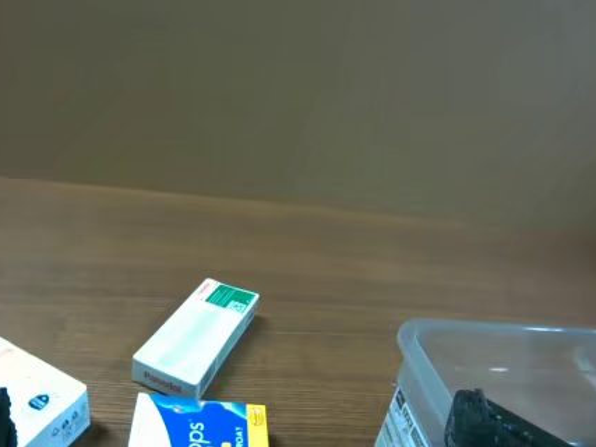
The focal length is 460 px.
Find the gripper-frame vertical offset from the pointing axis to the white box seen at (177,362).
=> Go 13 centimetres down.
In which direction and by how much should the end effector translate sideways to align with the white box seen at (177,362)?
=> It comes to 4 centimetres to the left.
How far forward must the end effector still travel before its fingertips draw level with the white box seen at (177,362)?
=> 17 centimetres.
